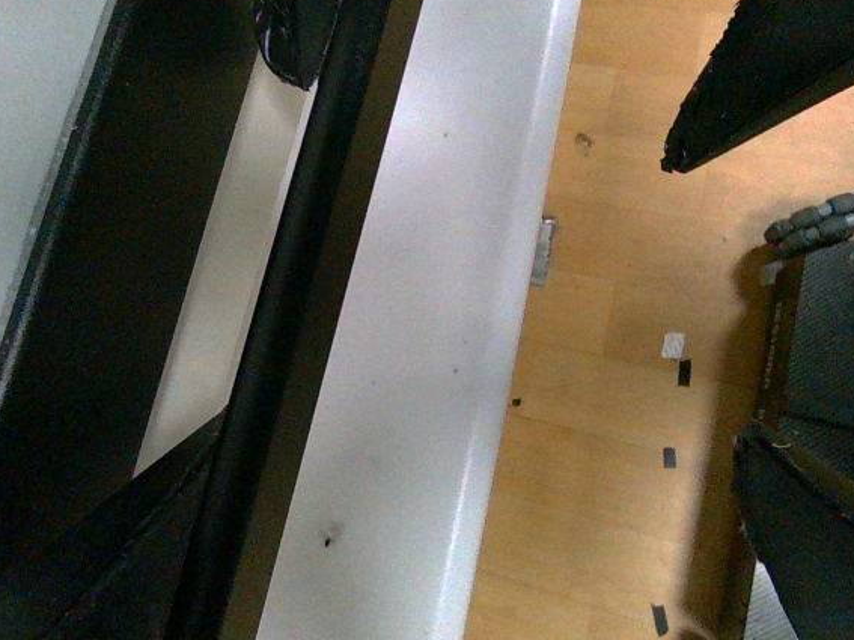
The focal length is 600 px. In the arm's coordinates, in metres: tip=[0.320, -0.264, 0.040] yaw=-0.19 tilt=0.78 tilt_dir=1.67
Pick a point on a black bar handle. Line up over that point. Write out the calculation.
Black bar handle: at (280, 341)
Going straight down, the gripper lands at: (577, 418)
Offset right in the image ≈ -0.021 m
Offset up in the image ≈ 0.008 m
Image right, in the arm's axes = (cos(yaw), sin(yaw)) = (cos(-0.19), sin(-0.19)) = (0.982, -0.189)
Image up, in the arm's axes = (-sin(yaw), cos(yaw)) = (0.189, 0.982)
Move = offset right × image right + offset up × image up = -0.021 × (0.982, -0.189) + 0.008 × (0.189, 0.982) = (-0.019, 0.012) m
Goal = tip + move = (0.320, -0.264) + (-0.019, 0.012) = (0.301, -0.252) m
Distance to move = √((-0.019)² + 0.012²) = 0.022 m
Already lined up (within 0.02 m)? 0.022 ≥ 0.02, so no
